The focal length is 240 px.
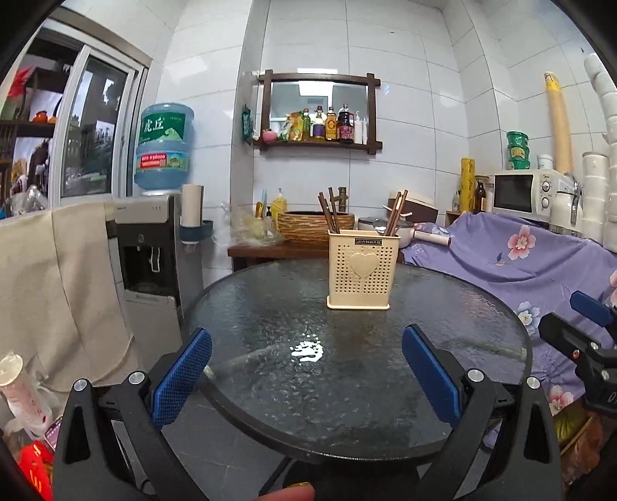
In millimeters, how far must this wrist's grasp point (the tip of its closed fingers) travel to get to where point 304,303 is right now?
381

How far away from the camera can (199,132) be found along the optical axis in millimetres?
940

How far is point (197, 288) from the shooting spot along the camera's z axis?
3.503 ft

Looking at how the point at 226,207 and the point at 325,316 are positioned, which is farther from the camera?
the point at 226,207

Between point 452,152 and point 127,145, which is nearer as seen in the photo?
point 127,145

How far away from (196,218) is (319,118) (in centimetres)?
92.7

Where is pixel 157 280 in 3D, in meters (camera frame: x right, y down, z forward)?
(-0.645, 0.092, 0.859)

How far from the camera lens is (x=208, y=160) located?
3.207 ft

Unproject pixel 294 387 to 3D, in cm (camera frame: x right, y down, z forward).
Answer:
(-1.7, 15.9, 26.4)

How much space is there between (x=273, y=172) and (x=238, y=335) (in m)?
1.206

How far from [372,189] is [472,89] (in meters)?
1.139

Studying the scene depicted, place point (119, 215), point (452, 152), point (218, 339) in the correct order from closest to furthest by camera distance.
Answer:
point (218, 339) < point (119, 215) < point (452, 152)

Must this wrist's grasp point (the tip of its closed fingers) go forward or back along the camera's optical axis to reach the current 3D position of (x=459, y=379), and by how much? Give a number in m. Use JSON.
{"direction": "back", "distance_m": 0.065}

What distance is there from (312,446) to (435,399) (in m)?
0.169

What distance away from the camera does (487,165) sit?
1.097 meters

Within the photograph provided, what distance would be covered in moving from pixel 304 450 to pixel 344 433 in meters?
0.046

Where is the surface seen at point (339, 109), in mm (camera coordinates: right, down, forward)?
(198, -936, 1258)

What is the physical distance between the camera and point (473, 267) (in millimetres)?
823

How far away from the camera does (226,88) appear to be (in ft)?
2.891

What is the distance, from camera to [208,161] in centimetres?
97.9

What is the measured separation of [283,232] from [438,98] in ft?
4.756

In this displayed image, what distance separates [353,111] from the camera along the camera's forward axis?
49.97 inches

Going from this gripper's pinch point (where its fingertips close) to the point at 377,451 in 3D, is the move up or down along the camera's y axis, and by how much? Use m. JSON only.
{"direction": "down", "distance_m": 0.150}

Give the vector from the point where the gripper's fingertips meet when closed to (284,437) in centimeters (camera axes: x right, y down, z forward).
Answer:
(-2.3, 14.2, 5.4)

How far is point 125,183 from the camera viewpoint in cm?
84.4

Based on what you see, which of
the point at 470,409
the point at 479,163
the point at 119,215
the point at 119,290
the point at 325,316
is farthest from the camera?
the point at 479,163

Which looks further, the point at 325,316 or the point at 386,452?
the point at 325,316
